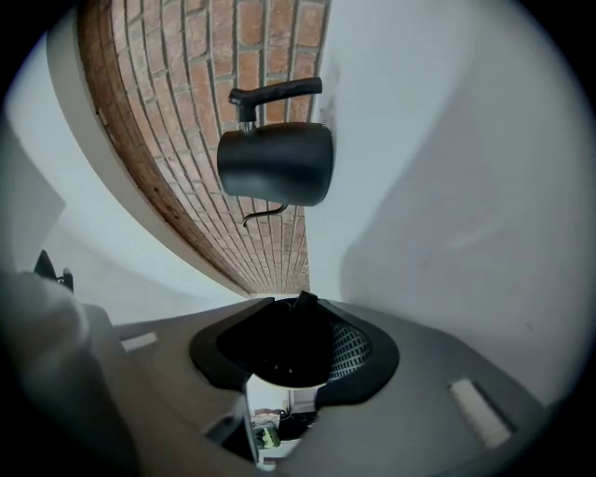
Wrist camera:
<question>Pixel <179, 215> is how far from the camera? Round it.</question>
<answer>approximately 58cm</answer>
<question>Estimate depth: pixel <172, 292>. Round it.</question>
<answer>approximately 235cm</answer>
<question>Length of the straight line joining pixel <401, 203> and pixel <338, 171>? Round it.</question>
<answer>approximately 10cm</answer>
